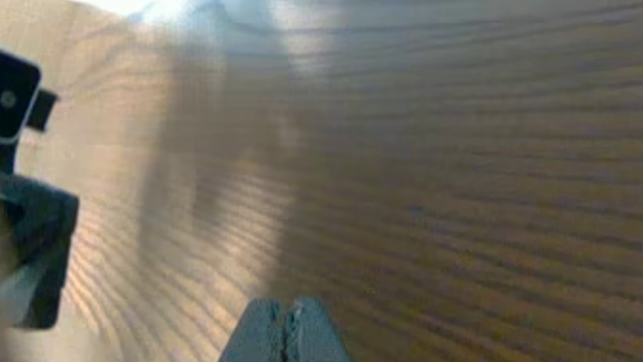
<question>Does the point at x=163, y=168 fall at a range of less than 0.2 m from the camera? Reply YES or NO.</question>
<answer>NO</answer>
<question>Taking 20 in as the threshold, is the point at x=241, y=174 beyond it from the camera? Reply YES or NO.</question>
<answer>NO</answer>
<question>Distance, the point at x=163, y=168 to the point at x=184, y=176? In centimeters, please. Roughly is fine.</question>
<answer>4 cm or so.</answer>
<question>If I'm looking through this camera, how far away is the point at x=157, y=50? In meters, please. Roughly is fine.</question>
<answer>It's roughly 0.49 m from the lens.</answer>
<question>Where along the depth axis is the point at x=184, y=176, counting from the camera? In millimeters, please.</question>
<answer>Its depth is about 392 mm.</answer>
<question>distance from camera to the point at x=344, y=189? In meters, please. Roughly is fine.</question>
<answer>Depth: 0.25 m.</answer>
